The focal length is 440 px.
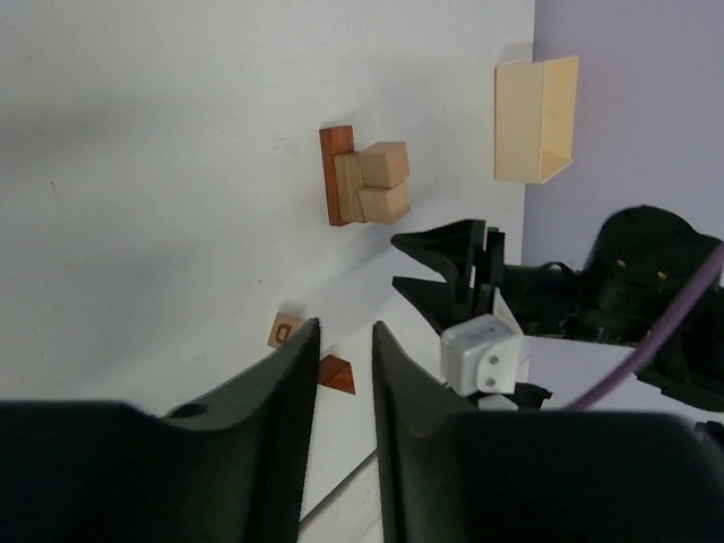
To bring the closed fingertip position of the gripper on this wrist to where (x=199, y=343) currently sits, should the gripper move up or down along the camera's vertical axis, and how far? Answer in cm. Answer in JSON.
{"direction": "down", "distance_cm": 3.5}

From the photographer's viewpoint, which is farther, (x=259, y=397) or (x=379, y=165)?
(x=379, y=165)

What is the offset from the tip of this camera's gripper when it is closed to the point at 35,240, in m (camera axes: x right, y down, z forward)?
(-0.175, -0.037, 0.094)

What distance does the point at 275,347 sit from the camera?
388 millimetres

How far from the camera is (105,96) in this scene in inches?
10.14

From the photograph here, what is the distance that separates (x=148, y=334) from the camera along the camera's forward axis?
0.999ft

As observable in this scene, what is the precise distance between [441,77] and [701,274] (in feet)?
1.243

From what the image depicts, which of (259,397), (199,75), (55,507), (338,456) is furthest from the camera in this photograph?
(338,456)

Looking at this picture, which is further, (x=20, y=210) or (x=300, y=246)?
(x=300, y=246)

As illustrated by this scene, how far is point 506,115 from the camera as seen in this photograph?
0.647 metres

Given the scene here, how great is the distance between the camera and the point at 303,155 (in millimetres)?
384

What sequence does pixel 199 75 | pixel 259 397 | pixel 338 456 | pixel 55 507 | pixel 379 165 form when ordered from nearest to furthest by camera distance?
pixel 55 507, pixel 259 397, pixel 199 75, pixel 379 165, pixel 338 456

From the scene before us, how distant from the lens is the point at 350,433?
517 millimetres

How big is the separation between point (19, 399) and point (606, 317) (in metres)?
0.380

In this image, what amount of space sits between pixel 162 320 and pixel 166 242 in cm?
5.5

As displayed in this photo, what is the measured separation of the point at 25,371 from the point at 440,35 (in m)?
0.511

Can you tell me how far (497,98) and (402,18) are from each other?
0.817 feet

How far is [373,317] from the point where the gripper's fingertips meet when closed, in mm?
364

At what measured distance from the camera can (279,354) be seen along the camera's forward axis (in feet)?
0.358

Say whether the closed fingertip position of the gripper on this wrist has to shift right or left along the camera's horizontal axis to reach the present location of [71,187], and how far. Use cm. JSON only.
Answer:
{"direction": "left", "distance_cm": 16.0}

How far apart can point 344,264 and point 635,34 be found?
589 millimetres

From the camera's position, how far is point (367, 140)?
17.56 inches

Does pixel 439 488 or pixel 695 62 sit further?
pixel 695 62

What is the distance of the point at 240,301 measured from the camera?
1.182ft

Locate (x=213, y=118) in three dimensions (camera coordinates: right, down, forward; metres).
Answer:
(-0.104, -0.111, 0.313)

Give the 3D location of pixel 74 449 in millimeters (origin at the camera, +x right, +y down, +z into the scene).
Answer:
(-21, 13, 32)

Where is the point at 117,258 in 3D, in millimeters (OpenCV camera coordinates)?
(-155, -10, 279)
